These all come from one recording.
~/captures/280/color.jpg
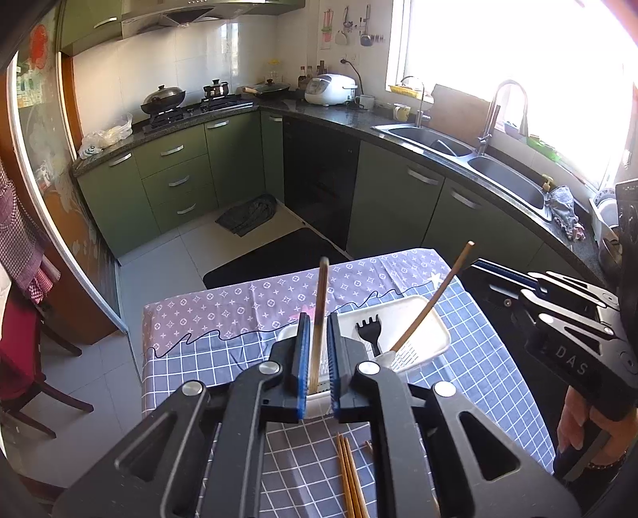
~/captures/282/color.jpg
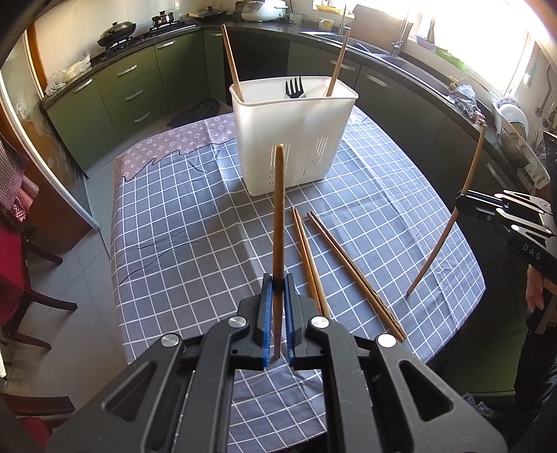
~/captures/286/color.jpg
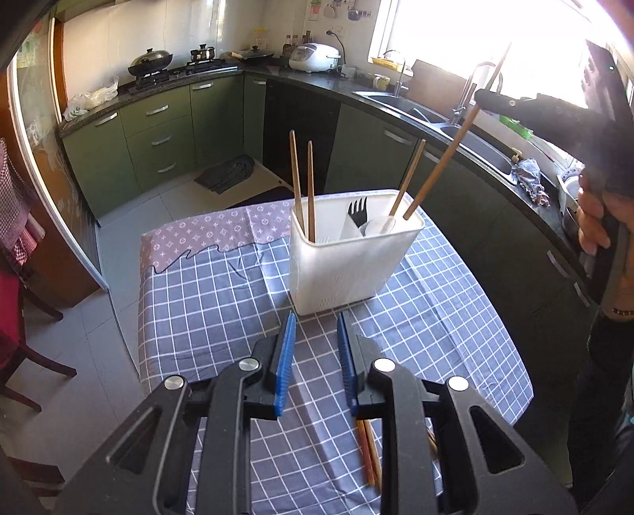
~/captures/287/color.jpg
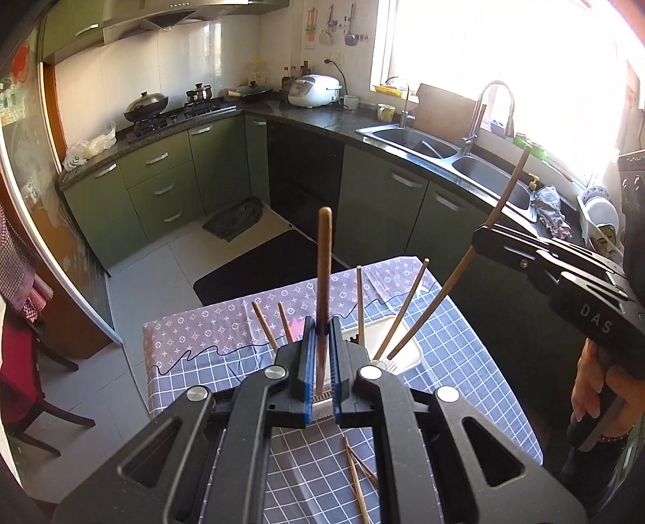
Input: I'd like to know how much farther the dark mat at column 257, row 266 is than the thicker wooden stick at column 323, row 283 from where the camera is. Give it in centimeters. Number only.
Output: 134.0
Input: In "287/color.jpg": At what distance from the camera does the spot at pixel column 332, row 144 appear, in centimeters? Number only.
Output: 100.7
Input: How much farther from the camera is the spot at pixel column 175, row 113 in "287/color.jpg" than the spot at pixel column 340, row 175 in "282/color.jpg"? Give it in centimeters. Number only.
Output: 96.7
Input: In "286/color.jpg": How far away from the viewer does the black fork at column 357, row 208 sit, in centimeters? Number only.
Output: 27.9
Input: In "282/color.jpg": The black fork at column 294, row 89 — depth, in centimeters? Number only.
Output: 23.3
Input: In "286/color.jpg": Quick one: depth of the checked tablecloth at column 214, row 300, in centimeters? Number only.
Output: 33.4
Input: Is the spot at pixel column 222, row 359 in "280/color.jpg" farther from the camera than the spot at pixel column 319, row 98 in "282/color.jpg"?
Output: Yes
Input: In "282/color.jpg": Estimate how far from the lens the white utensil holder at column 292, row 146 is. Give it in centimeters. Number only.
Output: 25.0
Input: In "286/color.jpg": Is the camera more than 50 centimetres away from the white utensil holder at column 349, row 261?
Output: No
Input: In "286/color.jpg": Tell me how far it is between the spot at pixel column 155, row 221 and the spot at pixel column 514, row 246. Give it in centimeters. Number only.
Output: 191.2
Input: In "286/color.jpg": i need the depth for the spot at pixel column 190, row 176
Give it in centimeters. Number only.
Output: 162.3
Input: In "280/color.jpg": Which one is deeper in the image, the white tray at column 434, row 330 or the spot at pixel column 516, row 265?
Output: spot at pixel column 516, row 265
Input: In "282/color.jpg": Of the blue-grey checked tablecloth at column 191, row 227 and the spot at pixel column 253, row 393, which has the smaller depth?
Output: spot at pixel column 253, row 393
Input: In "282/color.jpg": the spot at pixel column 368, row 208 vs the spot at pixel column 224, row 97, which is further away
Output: spot at pixel column 224, row 97
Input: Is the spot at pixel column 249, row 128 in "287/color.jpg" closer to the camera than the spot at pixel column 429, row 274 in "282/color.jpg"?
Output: No
